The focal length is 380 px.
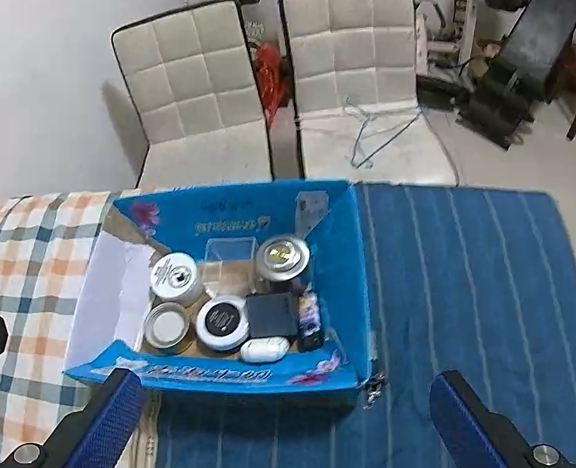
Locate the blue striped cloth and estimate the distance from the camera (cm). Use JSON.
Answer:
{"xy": [413, 435], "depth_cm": 38.7}

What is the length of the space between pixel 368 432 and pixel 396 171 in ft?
2.494

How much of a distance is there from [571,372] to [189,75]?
3.862 feet

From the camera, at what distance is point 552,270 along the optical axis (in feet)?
1.568

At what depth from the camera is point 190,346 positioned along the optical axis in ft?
1.572

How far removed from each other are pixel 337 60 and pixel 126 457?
111.7 centimetres

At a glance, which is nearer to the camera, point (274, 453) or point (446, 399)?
point (446, 399)

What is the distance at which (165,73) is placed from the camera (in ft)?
3.489

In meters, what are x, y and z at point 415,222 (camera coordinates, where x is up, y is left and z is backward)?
(0.019, -0.189, -0.553)

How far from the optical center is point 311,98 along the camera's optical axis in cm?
115.9

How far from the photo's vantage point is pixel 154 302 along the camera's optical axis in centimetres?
52.2

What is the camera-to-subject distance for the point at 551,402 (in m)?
0.375

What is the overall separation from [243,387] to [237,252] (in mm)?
206

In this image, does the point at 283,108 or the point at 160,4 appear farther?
the point at 283,108

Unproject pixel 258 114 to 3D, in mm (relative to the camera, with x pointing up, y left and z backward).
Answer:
(384, 95, -1195)

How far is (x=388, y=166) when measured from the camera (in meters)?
1.023

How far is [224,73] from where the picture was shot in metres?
1.087

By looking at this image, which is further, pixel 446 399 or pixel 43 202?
pixel 43 202
